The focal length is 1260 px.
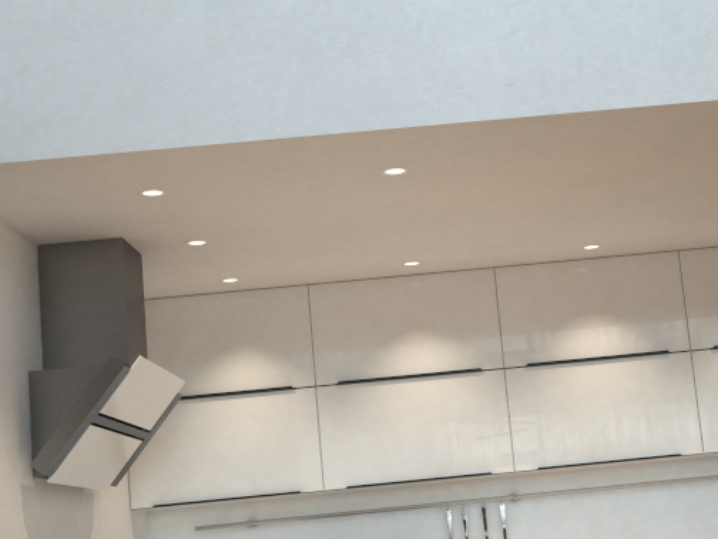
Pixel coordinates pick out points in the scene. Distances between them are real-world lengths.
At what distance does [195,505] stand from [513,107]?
111 inches

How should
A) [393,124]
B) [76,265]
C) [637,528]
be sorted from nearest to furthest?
[393,124] < [76,265] < [637,528]

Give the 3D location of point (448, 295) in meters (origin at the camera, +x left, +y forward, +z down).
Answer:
(-0.41, 5.80, 0.12)

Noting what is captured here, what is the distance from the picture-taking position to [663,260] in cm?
575

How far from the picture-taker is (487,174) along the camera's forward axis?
434 cm

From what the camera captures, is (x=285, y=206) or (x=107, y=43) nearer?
(x=107, y=43)

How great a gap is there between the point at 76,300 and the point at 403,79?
1.64 m

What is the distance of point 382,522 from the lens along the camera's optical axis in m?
5.92

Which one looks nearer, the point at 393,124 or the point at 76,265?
the point at 393,124

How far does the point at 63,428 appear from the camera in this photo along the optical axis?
4.36 metres

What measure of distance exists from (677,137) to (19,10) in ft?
6.84

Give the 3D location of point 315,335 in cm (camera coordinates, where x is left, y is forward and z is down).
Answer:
(20, 581, 30)

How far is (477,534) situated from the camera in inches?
231

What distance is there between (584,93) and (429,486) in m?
2.68

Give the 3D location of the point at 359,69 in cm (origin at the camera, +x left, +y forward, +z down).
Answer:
(-1, 385, -60)

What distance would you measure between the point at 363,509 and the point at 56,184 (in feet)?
8.17

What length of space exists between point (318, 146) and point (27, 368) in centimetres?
142

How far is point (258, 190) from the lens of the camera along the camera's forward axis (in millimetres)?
4334

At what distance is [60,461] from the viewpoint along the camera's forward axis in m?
4.40

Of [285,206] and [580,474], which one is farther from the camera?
[580,474]

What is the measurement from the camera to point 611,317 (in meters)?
5.72

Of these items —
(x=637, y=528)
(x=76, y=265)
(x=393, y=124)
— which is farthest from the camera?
(x=637, y=528)

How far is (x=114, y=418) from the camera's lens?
4772 mm
